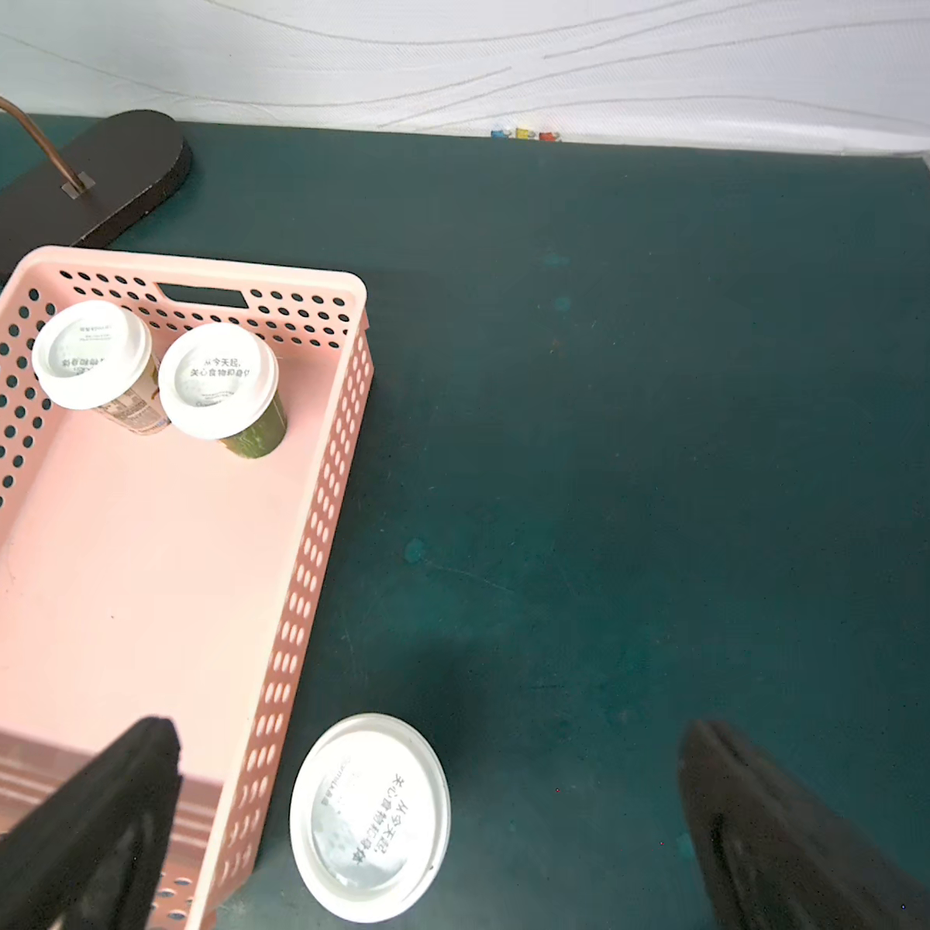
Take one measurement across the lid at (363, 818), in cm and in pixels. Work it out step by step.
Actual size ≈ 7.1 cm
Edges: (290, 818), (449, 818)
Size in the image = 449 - 290 = 159 px
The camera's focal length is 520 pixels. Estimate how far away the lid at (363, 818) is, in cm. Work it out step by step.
Distance from the camera = focal length × actual size / size in the image = 520 × 7.1 / 159 = 23.2 cm
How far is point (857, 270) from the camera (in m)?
0.414
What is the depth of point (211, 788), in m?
0.303
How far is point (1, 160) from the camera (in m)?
0.568
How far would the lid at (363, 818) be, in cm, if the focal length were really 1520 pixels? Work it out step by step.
Distance from the camera = focal length × actual size / size in the image = 1520 × 7.1 / 159 = 67.9 cm
